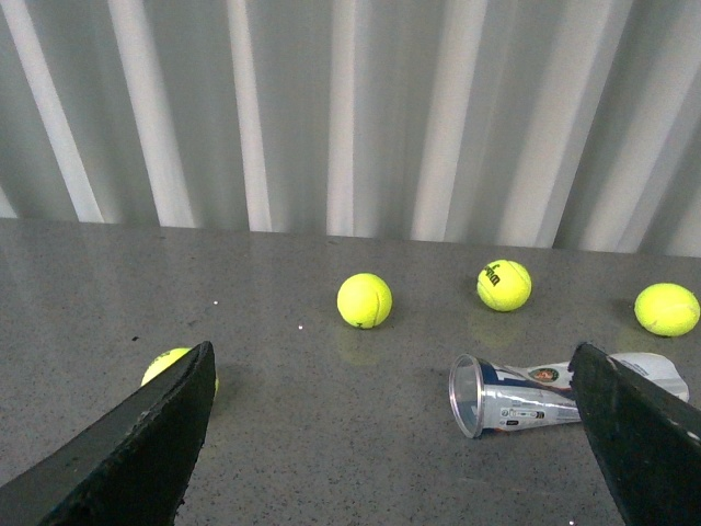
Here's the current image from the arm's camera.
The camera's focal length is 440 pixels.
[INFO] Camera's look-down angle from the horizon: 30°
